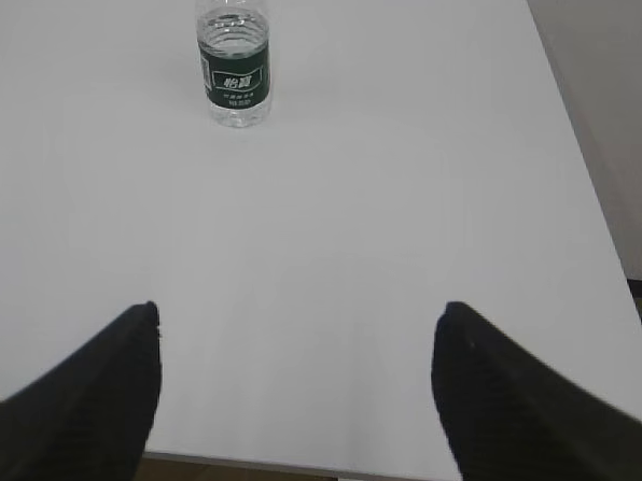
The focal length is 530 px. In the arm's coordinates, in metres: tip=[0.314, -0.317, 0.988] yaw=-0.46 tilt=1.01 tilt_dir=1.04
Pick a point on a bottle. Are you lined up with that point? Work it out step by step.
Bottle: pixel (235, 57)
Going straight down, the gripper lands at: (245, 469)
Offset right in the picture: about -0.022 m
Offset up in the picture: about 0.289 m
Picture right, in the arm's axes = (cos(yaw), sin(yaw)) = (cos(-0.46), sin(-0.46)) = (0.896, -0.444)
Picture up, in the arm's axes = (-sin(yaw), cos(yaw)) = (0.444, 0.896)
Move = offset right * picture right + offset up * picture up = -0.022 * (0.896, -0.444) + 0.289 * (0.444, 0.896) = (0.109, 0.269) m
Target = tip + move = (0.314, -0.317) + (0.109, 0.269) = (0.423, -0.048) m
Length of the move = sqrt(0.109^2 + 0.269^2) = 0.290 m
Lined up (within 0.02 m)? 0.290 >= 0.02, so no
